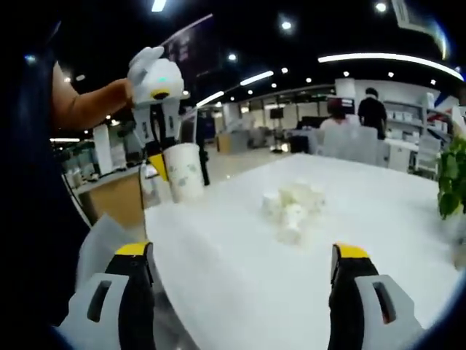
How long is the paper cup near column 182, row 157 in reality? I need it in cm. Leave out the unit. 8.5
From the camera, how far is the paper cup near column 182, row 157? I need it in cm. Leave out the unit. 22.1
